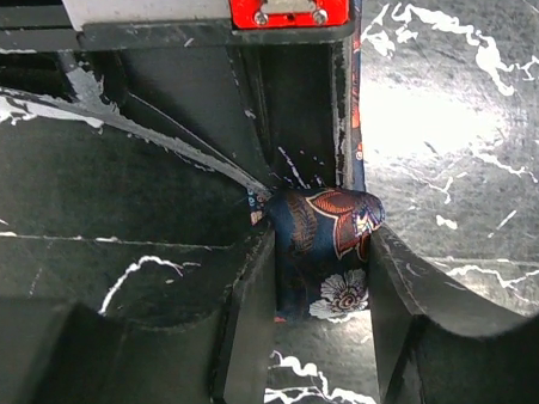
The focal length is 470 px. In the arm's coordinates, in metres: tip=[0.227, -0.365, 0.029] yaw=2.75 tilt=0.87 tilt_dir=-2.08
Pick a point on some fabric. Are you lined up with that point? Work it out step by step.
Fabric: at (324, 224)
Where the gripper would land if lowered vertically: (322, 228)
Offset right in the image ≈ -0.003 m
Offset up in the image ≈ 0.004 m
Image right, in the arm's axes = (cos(yaw), sin(yaw)) = (cos(2.75), sin(2.75)) = (-0.924, 0.382)
Image up, in the arm's axes = (-sin(yaw), cos(yaw)) = (-0.382, -0.924)
Move = offset right × image right + offset up × image up = -0.003 × (-0.924, 0.382) + 0.004 × (-0.382, -0.924) = (0.001, -0.005) m
New position = tip + move = (0.227, -0.365) + (0.001, -0.005) = (0.228, -0.370) m
Length of the move = √(0.001² + (-0.005)²) = 0.005 m
Lined up (within 0.02 m)? 0.005 < 0.02, so yes
